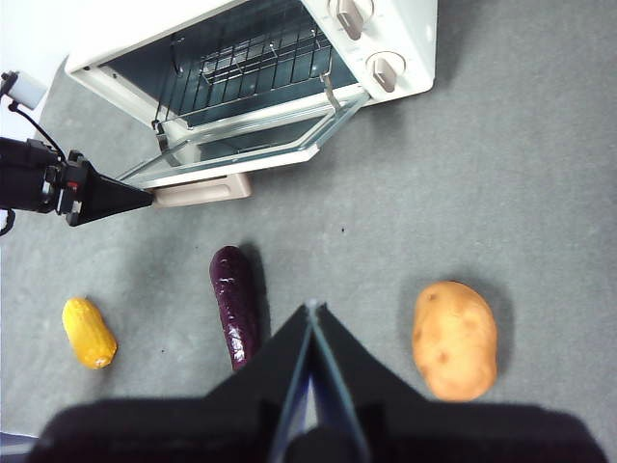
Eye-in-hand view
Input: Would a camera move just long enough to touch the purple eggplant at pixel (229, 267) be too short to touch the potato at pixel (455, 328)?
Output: no
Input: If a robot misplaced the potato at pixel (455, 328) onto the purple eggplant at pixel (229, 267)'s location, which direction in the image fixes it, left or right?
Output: right
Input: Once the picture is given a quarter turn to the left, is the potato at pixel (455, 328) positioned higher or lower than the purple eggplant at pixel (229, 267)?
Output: higher
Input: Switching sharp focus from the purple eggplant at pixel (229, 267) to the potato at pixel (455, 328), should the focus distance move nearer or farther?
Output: nearer
